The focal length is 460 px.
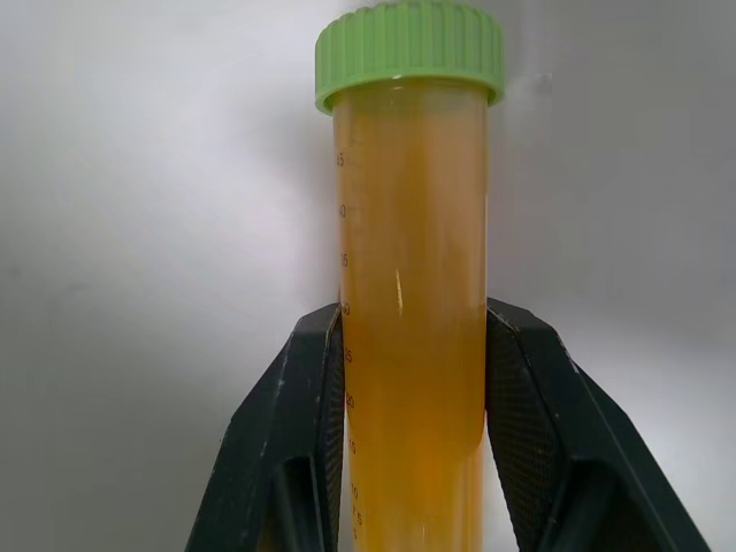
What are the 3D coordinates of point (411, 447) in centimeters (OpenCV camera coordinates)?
(0.9, 3.1, 8.1)

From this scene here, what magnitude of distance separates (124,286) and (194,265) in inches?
0.72

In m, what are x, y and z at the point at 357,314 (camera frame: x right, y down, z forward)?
(-0.001, 0.007, 0.081)

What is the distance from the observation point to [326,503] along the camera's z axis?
0.208ft

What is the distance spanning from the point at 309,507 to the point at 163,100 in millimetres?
89

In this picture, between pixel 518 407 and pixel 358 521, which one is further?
pixel 358 521

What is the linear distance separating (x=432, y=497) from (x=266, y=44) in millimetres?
99

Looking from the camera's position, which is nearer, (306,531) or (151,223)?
(306,531)

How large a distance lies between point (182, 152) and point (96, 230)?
0.093 ft

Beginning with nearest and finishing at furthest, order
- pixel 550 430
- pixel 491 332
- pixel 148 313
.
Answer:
pixel 550 430, pixel 491 332, pixel 148 313

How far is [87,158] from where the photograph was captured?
10.3 centimetres

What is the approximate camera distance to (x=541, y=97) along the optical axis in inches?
3.89

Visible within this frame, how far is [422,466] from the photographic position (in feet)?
0.269

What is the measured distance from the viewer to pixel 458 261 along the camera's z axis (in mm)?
76

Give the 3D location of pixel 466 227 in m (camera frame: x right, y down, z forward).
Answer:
(0.017, -0.008, 0.076)

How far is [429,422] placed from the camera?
0.080 meters

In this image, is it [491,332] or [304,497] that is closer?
[304,497]

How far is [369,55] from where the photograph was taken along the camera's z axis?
0.069m

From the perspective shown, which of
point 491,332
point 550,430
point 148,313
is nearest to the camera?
point 550,430

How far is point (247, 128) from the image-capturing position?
0.100 metres

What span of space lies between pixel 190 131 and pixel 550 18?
8.3 cm

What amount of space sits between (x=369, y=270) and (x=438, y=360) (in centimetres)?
1.9

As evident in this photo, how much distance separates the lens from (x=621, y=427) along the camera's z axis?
0.197 feet
